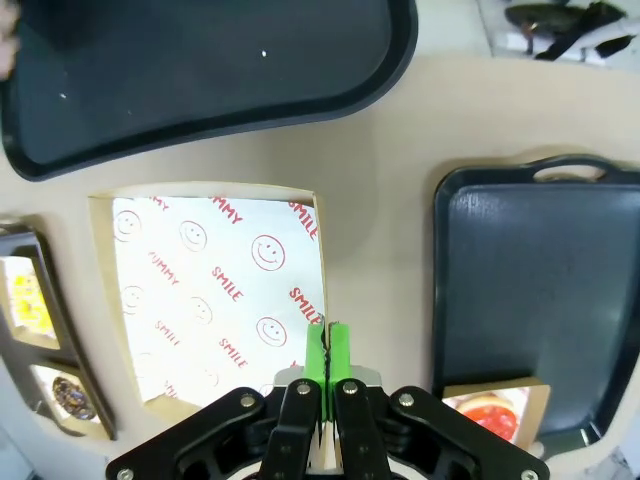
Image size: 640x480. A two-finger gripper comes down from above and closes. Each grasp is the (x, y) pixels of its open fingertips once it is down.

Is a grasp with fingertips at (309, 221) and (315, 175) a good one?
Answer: No

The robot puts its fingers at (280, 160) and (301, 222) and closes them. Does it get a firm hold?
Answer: No

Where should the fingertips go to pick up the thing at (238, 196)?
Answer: [[256, 171], [256, 217]]

